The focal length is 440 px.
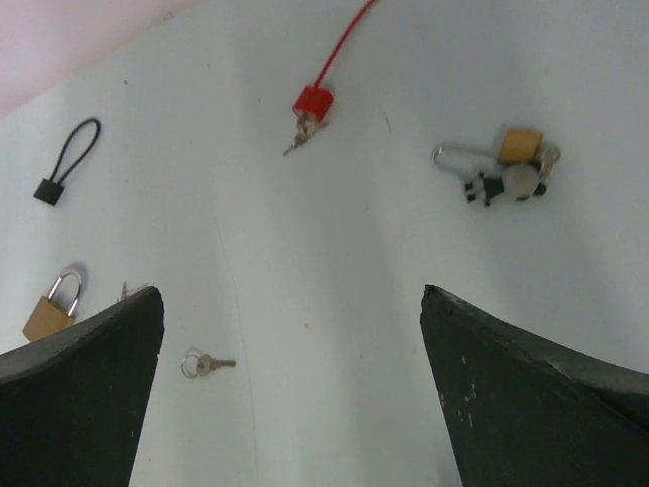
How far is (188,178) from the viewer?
0.50 meters

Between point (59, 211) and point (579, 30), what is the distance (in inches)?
24.64

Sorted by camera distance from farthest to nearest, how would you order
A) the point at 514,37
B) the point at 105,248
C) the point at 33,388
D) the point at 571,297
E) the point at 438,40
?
the point at 105,248 > the point at 438,40 > the point at 514,37 > the point at 571,297 > the point at 33,388

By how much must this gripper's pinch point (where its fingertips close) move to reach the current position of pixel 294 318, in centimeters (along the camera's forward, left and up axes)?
(24.9, 1.7, -5.0)

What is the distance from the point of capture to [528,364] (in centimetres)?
8.6

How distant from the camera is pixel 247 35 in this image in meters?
0.54

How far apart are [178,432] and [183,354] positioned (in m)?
0.07

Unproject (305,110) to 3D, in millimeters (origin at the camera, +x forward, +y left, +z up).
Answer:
(443, 20, 135)

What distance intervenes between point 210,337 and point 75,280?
0.739ft

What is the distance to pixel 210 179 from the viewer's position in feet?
1.60

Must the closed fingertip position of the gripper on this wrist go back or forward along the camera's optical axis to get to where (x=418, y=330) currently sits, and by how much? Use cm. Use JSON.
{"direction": "forward", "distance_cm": 20.7}

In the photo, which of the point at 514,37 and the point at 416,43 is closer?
the point at 514,37

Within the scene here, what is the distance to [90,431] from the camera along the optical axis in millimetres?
92

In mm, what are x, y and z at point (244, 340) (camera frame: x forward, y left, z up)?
(410, 76, -92)

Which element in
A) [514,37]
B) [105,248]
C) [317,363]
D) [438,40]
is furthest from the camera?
[105,248]

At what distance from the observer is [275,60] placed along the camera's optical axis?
1.660ft

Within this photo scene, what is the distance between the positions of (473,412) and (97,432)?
3.52 inches

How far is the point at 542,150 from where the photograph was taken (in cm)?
35.3

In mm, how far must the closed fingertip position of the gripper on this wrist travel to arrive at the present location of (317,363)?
244

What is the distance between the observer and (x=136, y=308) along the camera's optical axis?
0.12 metres

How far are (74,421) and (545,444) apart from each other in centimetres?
9.0

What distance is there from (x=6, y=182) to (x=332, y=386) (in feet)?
2.03

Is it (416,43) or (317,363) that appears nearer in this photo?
(317,363)

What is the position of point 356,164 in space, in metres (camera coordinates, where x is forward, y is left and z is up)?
(0.423, -0.030, 0.075)

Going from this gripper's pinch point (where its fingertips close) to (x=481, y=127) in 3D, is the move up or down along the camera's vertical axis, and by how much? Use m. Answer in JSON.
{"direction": "up", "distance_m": 0.118}

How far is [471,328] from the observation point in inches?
4.35

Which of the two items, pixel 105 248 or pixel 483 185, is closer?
pixel 483 185
